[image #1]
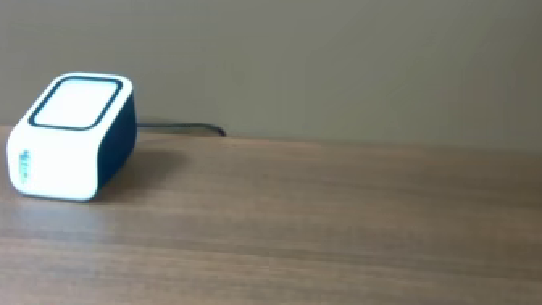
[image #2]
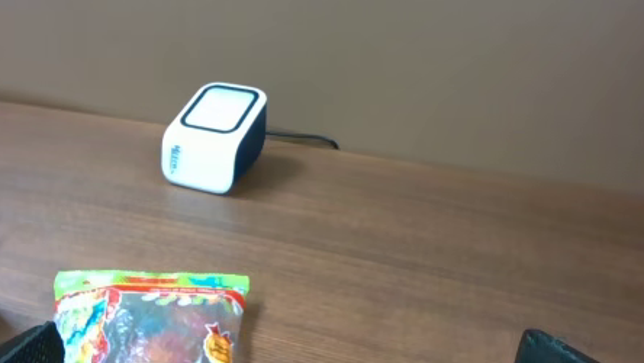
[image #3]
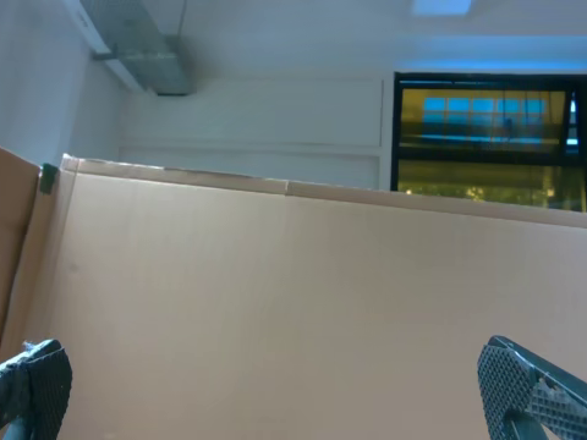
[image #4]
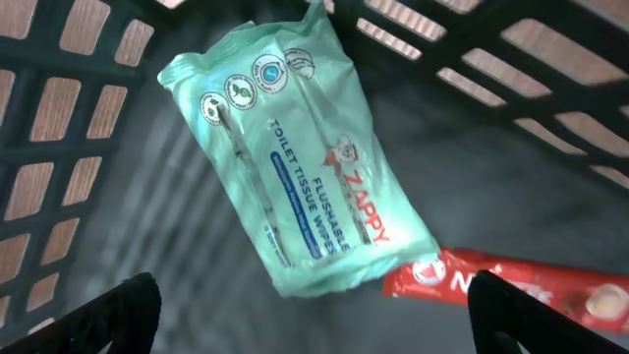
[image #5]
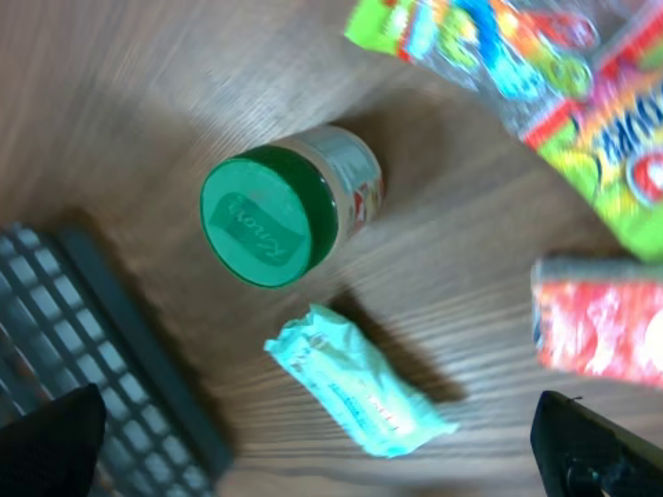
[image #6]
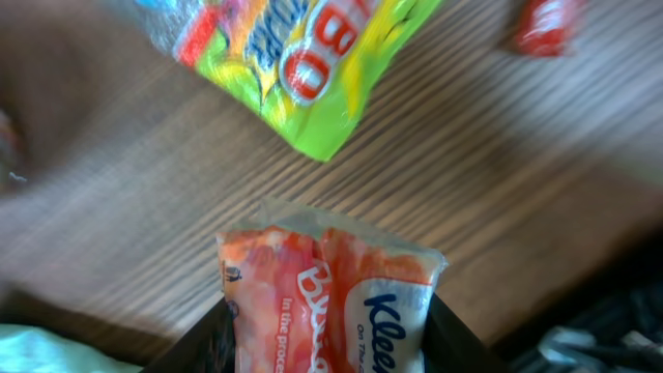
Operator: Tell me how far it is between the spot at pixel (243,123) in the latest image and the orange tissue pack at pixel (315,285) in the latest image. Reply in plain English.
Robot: The straight-line distance between the spot at pixel (243,123) in the latest image and the orange tissue pack at pixel (315,285) in the latest image is 10.8 cm.
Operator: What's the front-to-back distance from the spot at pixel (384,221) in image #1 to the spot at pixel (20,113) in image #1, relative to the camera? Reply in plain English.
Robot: Taking the spot at pixel (384,221) in image #1 as the reference, the spot at pixel (20,113) in image #1 is farther away by 19.6 cm.
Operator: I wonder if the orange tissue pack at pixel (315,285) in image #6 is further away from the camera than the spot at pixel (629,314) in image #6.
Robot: No.
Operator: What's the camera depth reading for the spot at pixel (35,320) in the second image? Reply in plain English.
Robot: In camera coordinates, the spot at pixel (35,320) in the second image has a depth of 32.5 cm.
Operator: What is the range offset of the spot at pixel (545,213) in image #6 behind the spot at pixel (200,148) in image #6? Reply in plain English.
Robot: The camera's distance to the spot at pixel (545,213) in image #6 is greater than its distance to the spot at pixel (200,148) in image #6 by 6.0 cm.
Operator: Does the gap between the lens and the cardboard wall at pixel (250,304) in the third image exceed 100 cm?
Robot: No.
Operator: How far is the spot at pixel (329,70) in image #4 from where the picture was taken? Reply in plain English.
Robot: The spot at pixel (329,70) in image #4 sits 12.8 cm from the camera.
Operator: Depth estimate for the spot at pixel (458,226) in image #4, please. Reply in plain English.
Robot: From the lens, the spot at pixel (458,226) in image #4 is about 15.6 cm away.
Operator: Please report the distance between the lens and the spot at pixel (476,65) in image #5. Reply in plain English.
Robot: From the lens, the spot at pixel (476,65) in image #5 is about 19.3 cm away.
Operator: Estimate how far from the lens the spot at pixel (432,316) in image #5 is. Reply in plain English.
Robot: The range from the camera to the spot at pixel (432,316) in image #5 is 28.1 cm.
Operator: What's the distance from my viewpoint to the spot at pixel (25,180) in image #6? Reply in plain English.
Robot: The distance from the camera to the spot at pixel (25,180) in image #6 is 15.1 cm.
